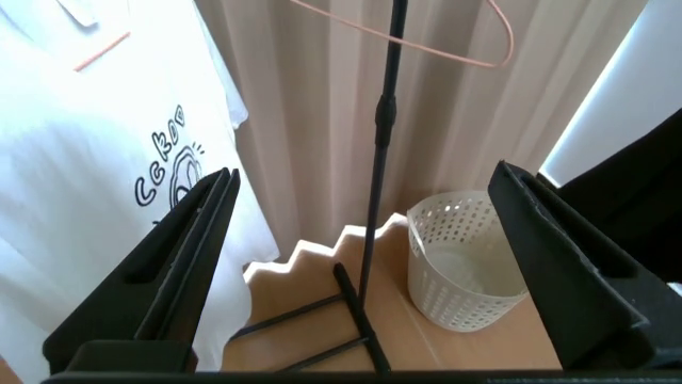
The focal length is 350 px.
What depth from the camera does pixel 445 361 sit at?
1083 millimetres

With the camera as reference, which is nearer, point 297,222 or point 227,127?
point 227,127

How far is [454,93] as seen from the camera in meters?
1.002

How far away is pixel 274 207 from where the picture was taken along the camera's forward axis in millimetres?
1042

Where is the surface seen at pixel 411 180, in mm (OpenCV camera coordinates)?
(262, -38, 1255)

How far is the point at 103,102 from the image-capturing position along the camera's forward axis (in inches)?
14.47

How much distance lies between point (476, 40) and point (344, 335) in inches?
37.37

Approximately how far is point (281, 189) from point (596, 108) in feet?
3.824

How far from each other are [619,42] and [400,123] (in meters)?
0.771

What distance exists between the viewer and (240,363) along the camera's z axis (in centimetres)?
107.3

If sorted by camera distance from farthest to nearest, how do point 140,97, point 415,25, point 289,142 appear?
point 289,142 > point 415,25 > point 140,97

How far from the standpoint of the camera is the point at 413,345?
3.663 feet

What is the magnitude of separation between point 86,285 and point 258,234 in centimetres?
54.5

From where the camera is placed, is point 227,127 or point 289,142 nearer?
point 227,127

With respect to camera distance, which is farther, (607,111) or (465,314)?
(607,111)

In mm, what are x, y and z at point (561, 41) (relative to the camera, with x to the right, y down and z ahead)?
(645, -435, 1006)

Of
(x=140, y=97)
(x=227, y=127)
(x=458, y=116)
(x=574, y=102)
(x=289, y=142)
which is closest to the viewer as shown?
(x=140, y=97)

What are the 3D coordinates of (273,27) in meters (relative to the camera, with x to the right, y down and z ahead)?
(-0.131, -0.328, 0.698)

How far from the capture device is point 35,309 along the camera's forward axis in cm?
28.1

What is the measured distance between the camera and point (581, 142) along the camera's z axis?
1352 millimetres

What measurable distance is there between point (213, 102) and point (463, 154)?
92.1cm

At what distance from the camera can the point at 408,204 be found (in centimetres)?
136.5

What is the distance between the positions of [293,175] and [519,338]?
903 mm
